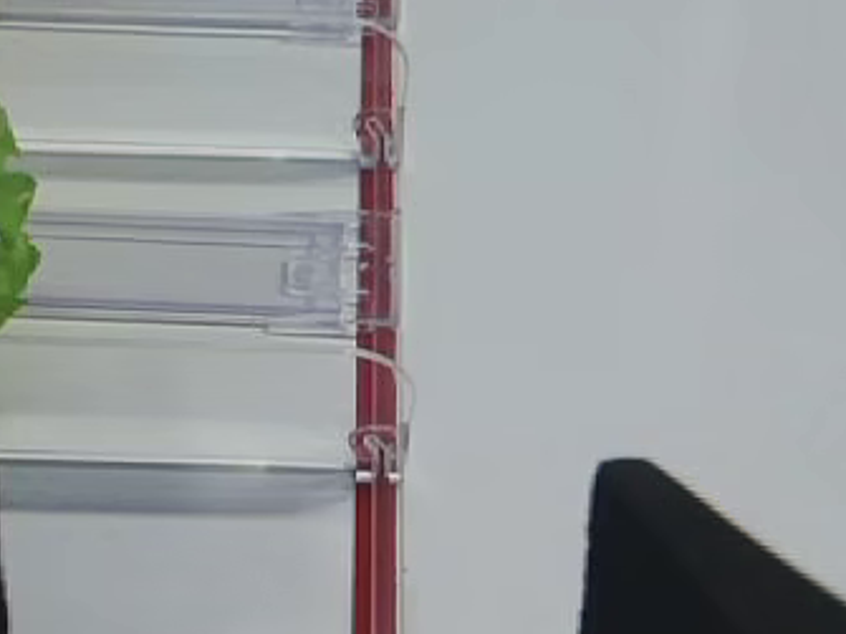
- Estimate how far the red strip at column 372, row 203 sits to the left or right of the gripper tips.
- right 2.3 cm
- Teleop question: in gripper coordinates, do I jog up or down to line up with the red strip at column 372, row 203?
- down
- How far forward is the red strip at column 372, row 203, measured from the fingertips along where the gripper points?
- about 24.2 cm
